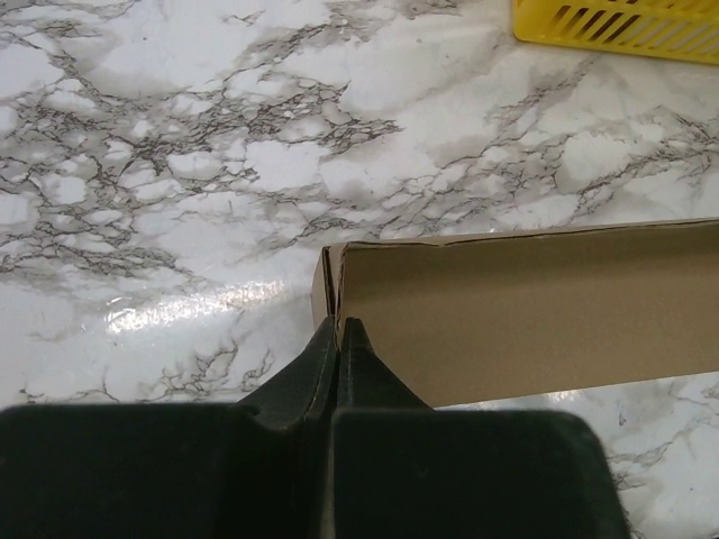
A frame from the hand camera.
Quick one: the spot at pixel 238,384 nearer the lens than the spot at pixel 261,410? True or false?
false

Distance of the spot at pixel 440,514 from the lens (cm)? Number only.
3

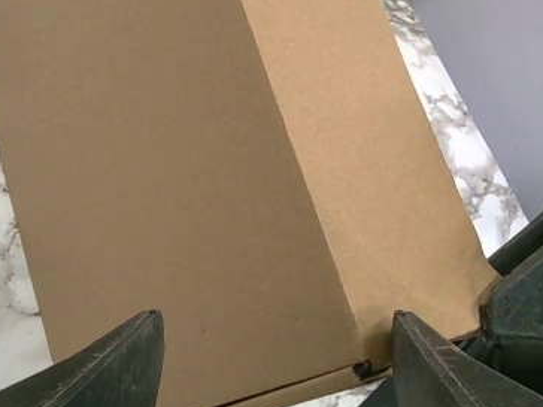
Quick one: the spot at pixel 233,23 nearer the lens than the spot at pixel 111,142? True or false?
true

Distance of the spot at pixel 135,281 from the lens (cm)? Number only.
21

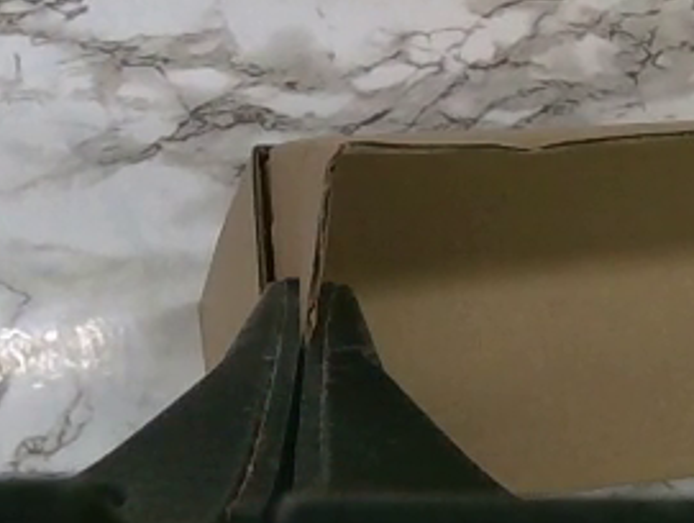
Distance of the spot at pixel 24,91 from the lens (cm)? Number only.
34

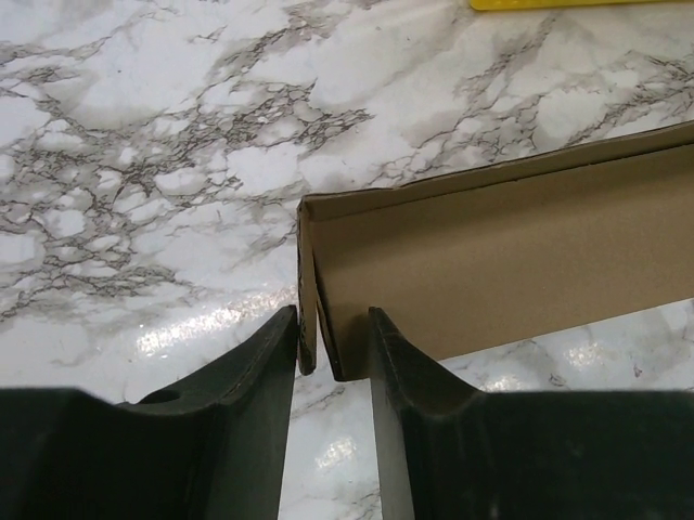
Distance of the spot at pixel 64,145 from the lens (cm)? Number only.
34

